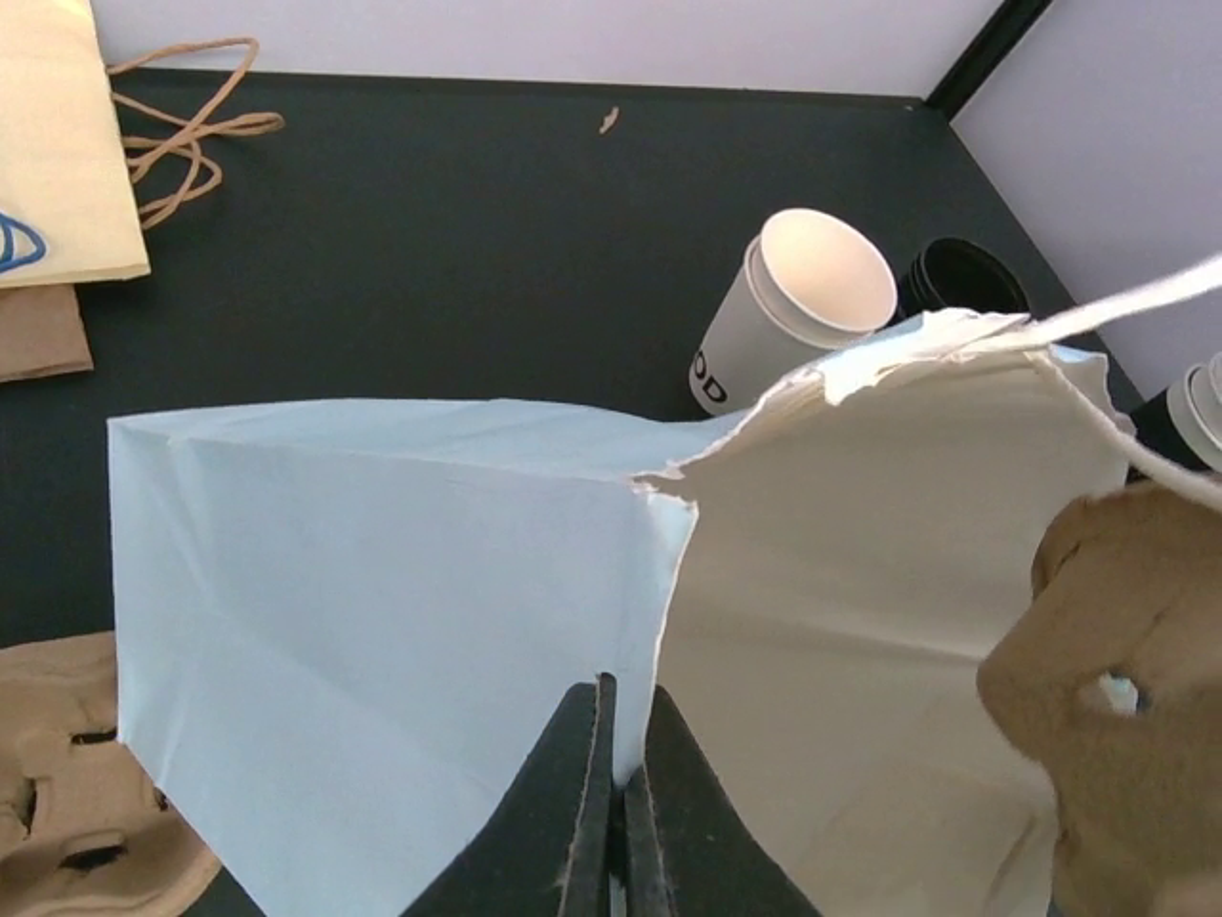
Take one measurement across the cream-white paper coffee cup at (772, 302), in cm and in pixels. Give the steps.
True span ≈ 11.7 cm
Opposite edges: (700, 345), (872, 245)
Apparent span = √((872 − 700)² + (345 − 245)²) = 199 px
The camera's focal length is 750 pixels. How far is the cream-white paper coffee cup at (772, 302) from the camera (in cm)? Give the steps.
Distance from the camera = focal length × true span ÷ apparent span = 750 × 11.7 ÷ 199 = 44.1 cm
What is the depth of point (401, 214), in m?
0.50
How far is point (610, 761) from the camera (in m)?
0.07
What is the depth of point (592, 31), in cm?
61.3
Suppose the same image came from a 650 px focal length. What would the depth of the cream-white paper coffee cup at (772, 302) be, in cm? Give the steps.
Distance from the camera = focal length × true span ÷ apparent span = 650 × 11.7 ÷ 199 = 38.2 cm
